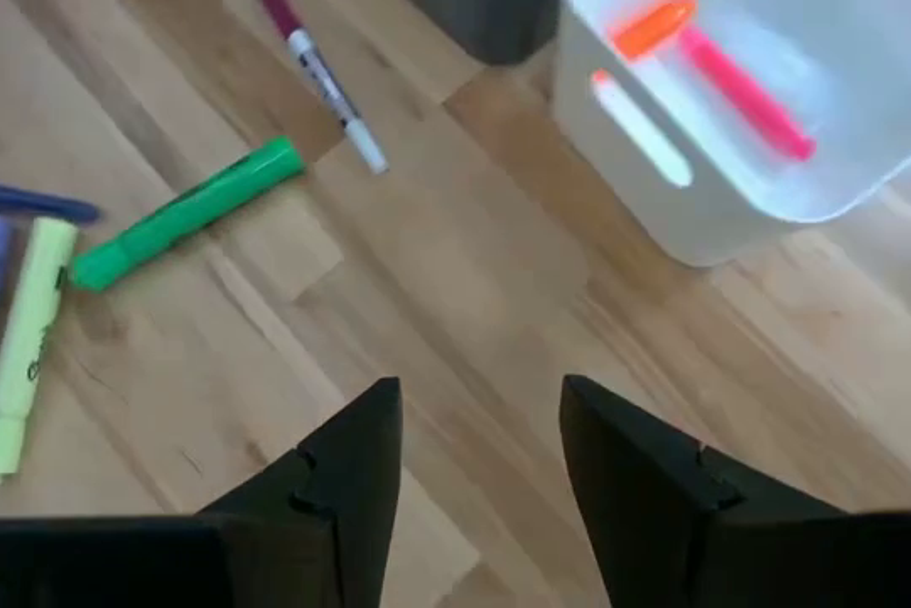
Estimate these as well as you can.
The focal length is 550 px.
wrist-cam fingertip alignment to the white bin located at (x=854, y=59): Right: 20.7 centimetres / up: 7.6 centimetres
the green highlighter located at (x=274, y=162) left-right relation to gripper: Left
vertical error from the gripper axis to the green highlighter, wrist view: Up: 2.7 centimetres
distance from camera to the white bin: 28.0 centimetres
